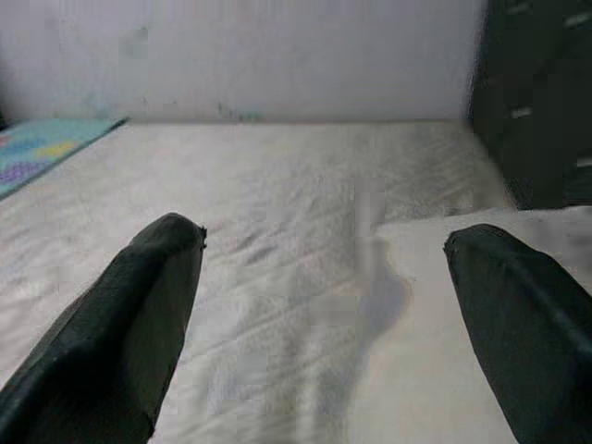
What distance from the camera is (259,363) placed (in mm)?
527

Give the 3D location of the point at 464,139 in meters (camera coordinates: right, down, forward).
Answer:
(0.491, -0.225, 1.085)

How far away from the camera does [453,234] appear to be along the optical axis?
4.10 inches

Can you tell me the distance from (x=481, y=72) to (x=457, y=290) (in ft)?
3.767

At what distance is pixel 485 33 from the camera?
1027 mm

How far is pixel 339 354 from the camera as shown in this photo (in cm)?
53.2

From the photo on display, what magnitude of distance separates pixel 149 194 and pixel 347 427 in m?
0.780

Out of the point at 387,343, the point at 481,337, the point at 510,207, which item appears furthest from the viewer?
the point at 510,207

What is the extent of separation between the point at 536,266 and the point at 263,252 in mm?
669

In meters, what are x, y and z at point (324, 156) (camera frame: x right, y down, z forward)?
(0.084, -0.171, 1.071)

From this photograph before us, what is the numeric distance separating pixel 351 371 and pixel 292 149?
2.462 feet

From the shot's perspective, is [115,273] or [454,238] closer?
[115,273]

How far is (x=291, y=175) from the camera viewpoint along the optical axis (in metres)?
0.993

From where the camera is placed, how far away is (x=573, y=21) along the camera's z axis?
60.5cm

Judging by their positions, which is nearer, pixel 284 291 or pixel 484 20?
pixel 284 291

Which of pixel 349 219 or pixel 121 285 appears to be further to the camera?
pixel 349 219

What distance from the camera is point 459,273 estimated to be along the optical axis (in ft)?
0.326

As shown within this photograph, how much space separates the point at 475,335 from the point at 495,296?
0.015 metres

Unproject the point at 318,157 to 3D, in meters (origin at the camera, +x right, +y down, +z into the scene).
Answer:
(0.068, -0.168, 1.068)

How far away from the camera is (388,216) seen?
80.5 centimetres

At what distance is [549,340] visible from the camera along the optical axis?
0.064 metres

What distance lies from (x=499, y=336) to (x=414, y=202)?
31.49 inches

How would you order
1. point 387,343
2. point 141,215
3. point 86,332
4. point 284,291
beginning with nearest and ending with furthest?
point 86,332
point 387,343
point 284,291
point 141,215
